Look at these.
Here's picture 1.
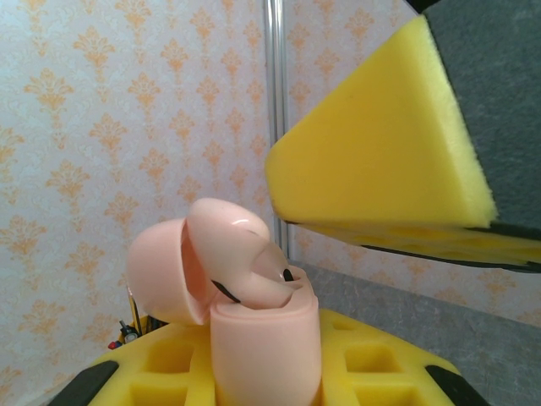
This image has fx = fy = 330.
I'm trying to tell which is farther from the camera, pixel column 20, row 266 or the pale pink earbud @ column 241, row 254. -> Pixel column 20, row 266.
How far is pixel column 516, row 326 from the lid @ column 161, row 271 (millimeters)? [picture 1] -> 680 mm.
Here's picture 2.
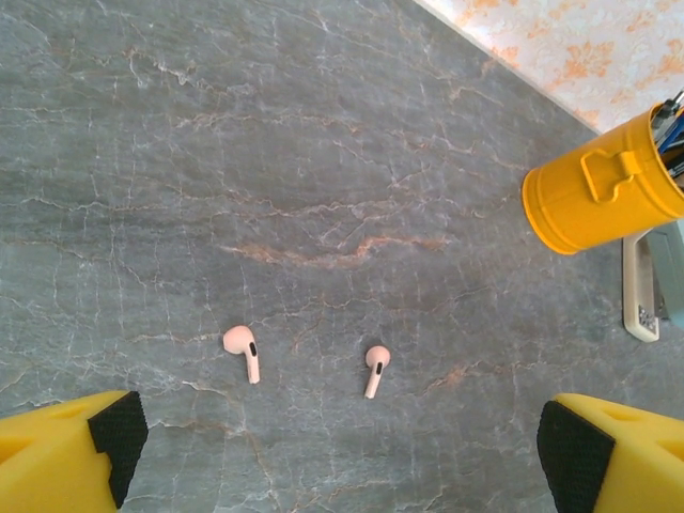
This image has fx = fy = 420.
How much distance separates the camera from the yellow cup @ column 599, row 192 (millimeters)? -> 333 mm.
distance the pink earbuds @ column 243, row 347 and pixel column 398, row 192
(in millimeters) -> 171 mm.
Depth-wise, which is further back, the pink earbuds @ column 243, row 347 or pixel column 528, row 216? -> Pixel column 528, row 216.
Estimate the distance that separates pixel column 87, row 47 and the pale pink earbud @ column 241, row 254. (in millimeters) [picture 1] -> 540 mm.
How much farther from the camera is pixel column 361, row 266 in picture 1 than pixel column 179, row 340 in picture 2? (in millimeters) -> 563 mm.
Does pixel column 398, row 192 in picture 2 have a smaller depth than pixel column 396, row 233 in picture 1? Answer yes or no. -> No.
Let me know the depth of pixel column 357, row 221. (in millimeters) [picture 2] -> 301 mm.
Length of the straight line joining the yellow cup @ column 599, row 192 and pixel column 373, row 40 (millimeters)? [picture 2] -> 227 mm.
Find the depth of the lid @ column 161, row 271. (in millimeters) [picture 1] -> 57 mm.
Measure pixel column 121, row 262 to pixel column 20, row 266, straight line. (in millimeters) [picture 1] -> 144 mm.
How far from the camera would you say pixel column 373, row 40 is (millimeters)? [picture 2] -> 365 mm.
